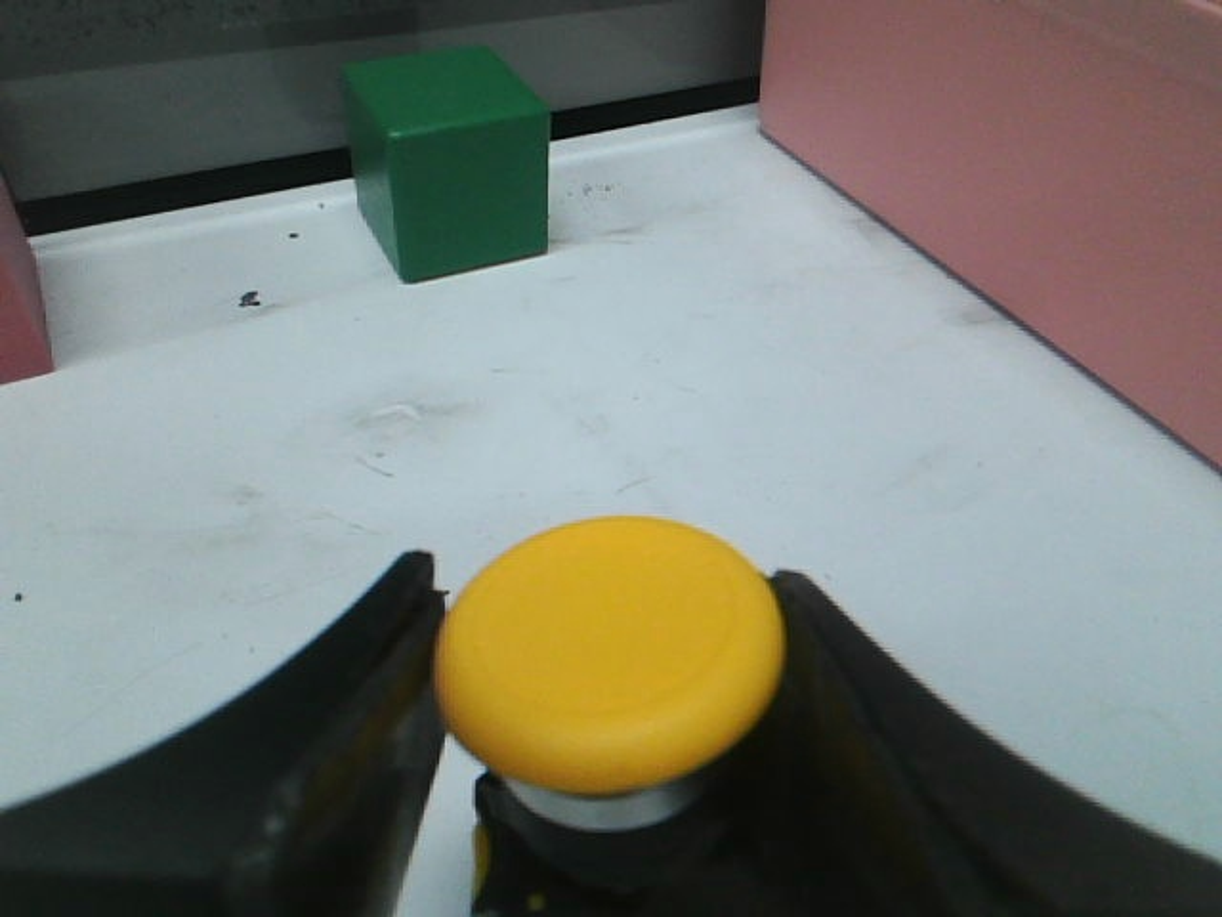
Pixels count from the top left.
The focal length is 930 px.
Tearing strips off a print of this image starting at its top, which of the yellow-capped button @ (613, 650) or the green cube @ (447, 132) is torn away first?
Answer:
the green cube
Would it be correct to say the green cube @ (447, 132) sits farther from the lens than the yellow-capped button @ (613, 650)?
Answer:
yes
